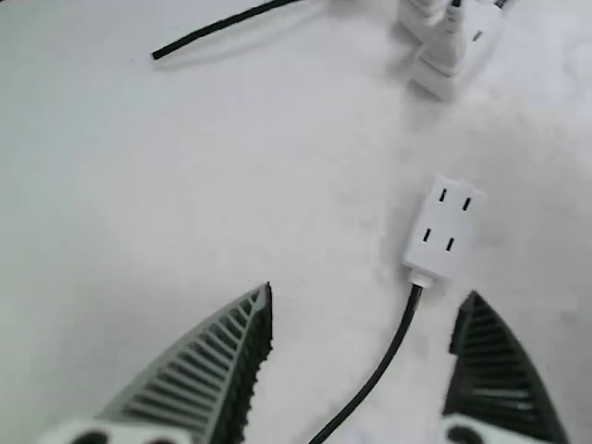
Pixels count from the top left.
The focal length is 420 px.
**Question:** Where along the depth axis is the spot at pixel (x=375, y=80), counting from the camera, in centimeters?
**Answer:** 21.9 centimeters.

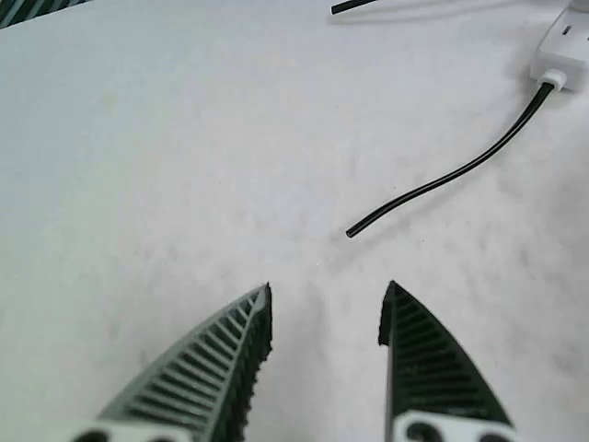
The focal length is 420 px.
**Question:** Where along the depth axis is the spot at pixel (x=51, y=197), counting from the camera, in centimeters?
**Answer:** 23.3 centimeters.

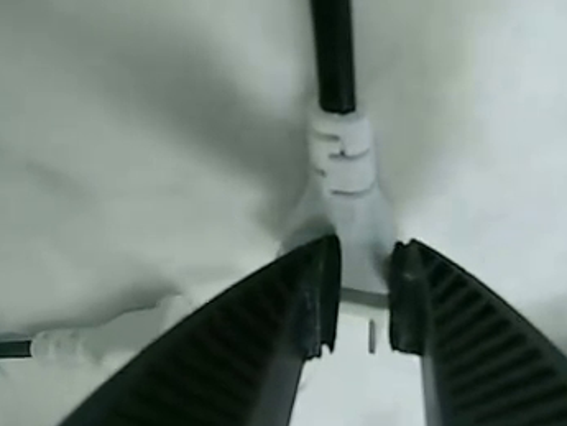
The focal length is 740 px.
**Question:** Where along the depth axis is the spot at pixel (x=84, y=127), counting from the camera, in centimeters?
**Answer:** 10.9 centimeters.

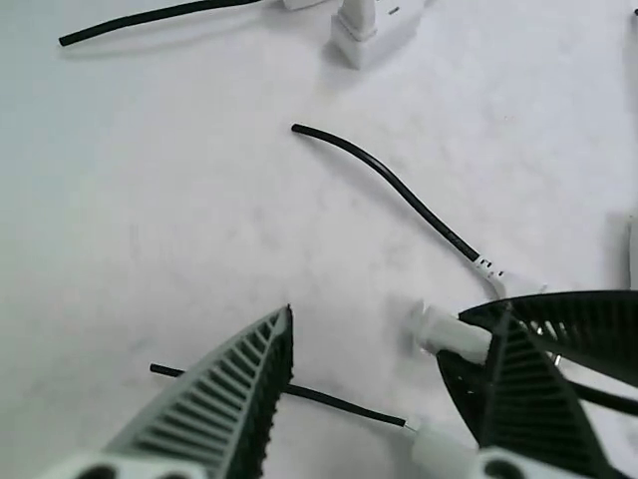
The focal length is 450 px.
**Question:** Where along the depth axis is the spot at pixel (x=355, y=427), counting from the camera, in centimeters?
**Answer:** 21.3 centimeters.

